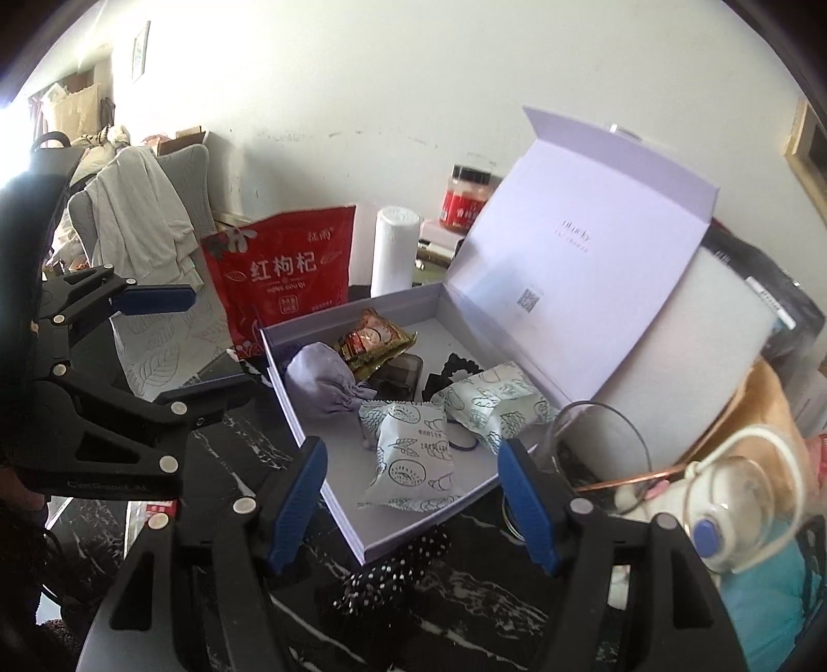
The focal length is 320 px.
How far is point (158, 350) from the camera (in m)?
0.623
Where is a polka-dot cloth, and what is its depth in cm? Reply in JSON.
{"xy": [393, 574], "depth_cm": 18.4}
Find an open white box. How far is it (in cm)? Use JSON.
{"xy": [282, 383], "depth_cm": 24.5}
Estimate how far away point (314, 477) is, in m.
0.096
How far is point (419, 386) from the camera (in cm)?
33.2
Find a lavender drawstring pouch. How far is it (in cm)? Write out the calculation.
Location: (323, 383)
Edges: (290, 358), (346, 414)
Size in the image = sqrt((346 - 290)**2 + (414 - 358)**2) = 79 px
Real size ~ 6.7 cm
Depth = focal length * real size / size in the image = 320 * 6.7 / 79 = 27.1 cm
